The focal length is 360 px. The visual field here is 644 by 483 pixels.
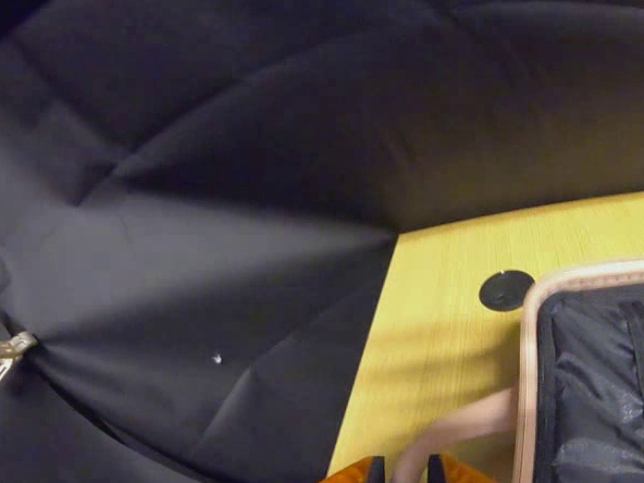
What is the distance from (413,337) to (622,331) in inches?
7.14

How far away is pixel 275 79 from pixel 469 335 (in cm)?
27.8

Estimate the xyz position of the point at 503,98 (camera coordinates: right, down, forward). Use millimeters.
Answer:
(125, -130, 218)

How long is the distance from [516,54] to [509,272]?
0.720ft

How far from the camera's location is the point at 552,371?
0.14 metres

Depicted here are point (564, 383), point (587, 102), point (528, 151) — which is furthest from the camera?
point (528, 151)

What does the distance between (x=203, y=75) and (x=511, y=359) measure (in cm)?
34.2

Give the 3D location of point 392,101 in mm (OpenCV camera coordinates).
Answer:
(46, -124, 245)

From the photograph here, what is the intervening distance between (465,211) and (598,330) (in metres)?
0.22

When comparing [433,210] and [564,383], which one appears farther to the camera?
[433,210]

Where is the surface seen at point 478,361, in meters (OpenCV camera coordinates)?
(0.119, 0.105, 0.234)

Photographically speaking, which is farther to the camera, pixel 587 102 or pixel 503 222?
pixel 503 222

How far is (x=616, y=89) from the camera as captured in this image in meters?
0.17

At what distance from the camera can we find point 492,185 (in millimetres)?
301

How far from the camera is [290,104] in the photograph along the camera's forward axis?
0.26 metres

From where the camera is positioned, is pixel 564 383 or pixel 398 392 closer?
pixel 564 383

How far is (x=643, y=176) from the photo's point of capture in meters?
0.23

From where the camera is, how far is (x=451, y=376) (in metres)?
0.24

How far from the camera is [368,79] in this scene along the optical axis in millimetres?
229

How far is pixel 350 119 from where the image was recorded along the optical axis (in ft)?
0.88

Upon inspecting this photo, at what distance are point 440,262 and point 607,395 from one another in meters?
0.24

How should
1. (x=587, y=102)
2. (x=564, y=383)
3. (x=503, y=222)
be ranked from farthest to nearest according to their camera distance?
(x=503, y=222), (x=587, y=102), (x=564, y=383)

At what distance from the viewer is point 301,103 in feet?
0.84
